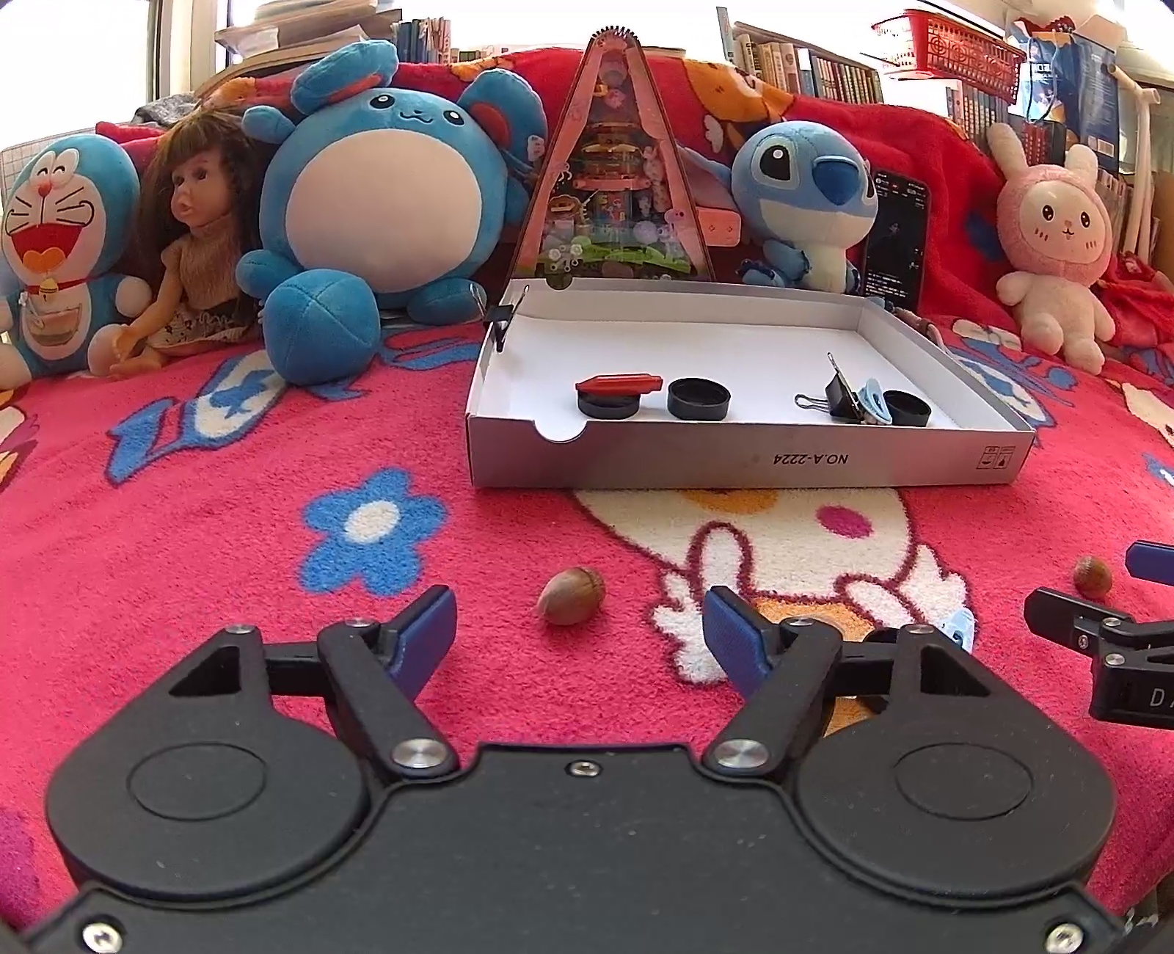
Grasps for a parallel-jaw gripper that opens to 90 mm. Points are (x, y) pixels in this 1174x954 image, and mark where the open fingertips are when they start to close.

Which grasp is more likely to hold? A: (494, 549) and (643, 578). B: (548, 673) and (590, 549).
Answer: B

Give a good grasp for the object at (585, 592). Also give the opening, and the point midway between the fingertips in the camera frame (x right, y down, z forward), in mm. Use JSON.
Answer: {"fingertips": [[538, 575], [609, 638]], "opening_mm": 36, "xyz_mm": [-4, 48, 178]}

